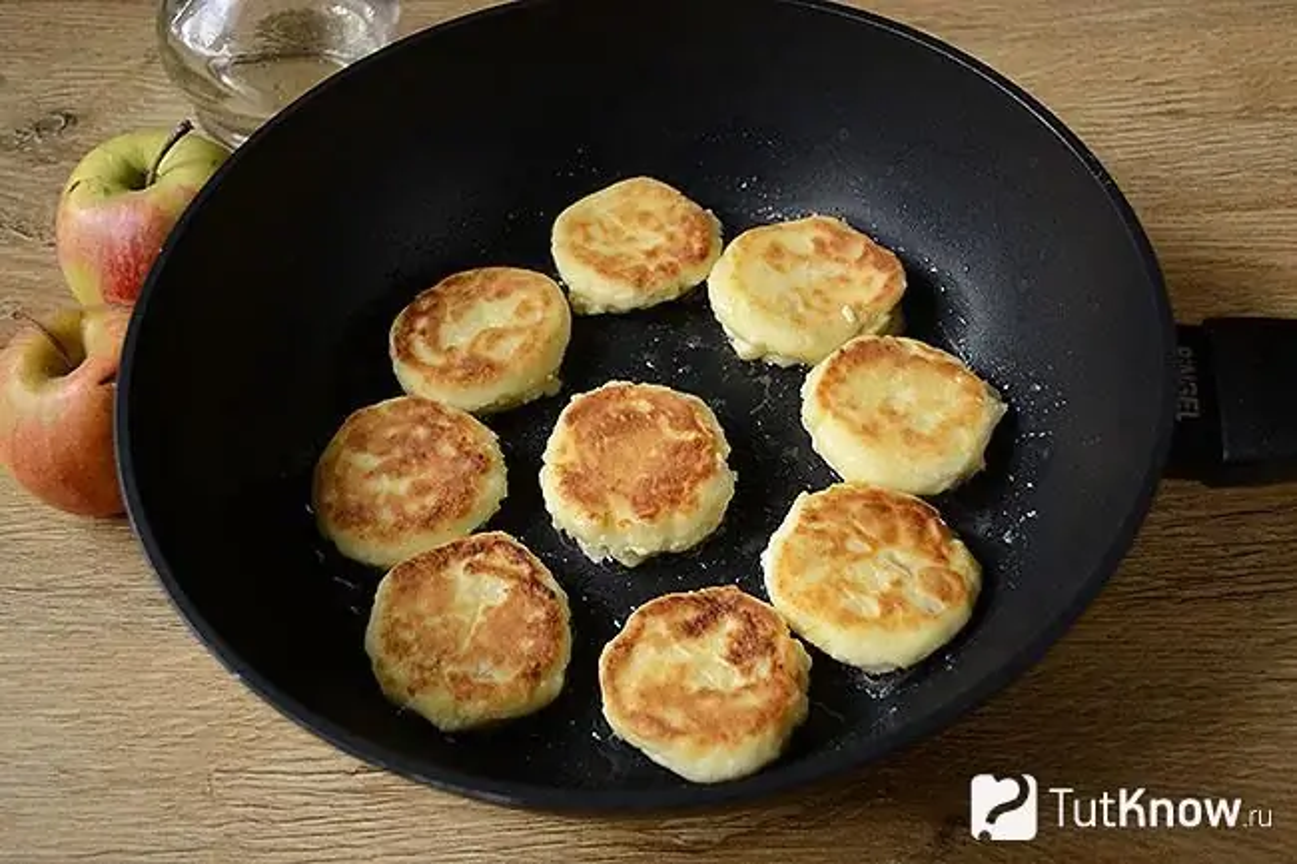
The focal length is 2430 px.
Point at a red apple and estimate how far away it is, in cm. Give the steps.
Position in the image: (128, 208)
Edge pixels: (70, 286), (190, 124)
Apparent size = sqrt((190 - 70)^2 + (286 - 124)^2) = 202 px
Actual size: about 6.0 cm
Distance = focal length * actual size / apparent size = 2430 * 6.0 / 202 = 72.2 cm
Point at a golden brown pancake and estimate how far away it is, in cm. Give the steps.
Position in the image: (870, 575)
Edge pixels: (771, 541), (970, 611)
Apparent size = sqrt((970 - 771)^2 + (611 - 541)^2) = 211 px
Actual size: about 5.8 cm
Distance = focal length * actual size / apparent size = 2430 * 5.8 / 211 = 66.8 cm
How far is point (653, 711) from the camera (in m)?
0.64
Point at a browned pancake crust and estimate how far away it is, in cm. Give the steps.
Position in the image: (695, 697)
Edge pixels: (599, 675), (803, 665)
Apparent size = sqrt((803 - 599)^2 + (675 - 665)^2) = 204 px
Actual size: about 5.4 cm
Distance = focal length * actual size / apparent size = 2430 * 5.4 / 204 = 64.3 cm
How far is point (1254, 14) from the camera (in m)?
0.83
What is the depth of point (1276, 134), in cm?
79.0
